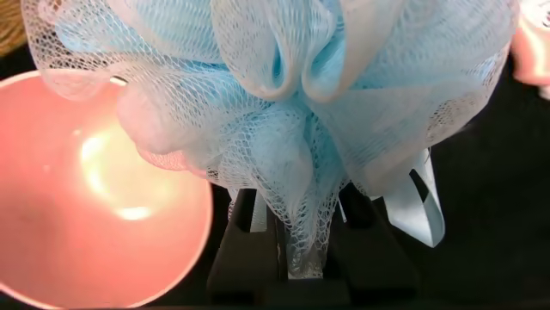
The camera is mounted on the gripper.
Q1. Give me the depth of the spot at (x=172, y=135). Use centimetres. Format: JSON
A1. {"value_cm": 8.6}

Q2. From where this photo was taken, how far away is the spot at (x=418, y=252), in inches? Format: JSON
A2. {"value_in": 10.4}

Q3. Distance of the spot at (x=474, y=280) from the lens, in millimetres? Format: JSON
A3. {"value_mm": 275}

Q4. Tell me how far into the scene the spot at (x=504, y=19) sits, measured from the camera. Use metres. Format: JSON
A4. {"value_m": 0.076}

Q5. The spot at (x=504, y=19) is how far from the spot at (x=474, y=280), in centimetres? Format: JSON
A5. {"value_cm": 29.4}

